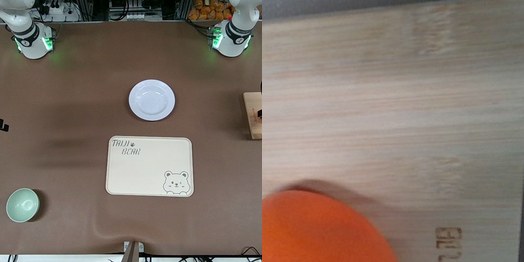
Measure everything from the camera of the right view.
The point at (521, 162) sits 16 cm from the camera.
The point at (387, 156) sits 16 cm from the camera.
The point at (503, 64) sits 15 cm from the camera.
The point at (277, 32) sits 14 cm from the camera.
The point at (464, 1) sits 14 cm from the camera.
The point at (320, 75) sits 15 cm from the camera.
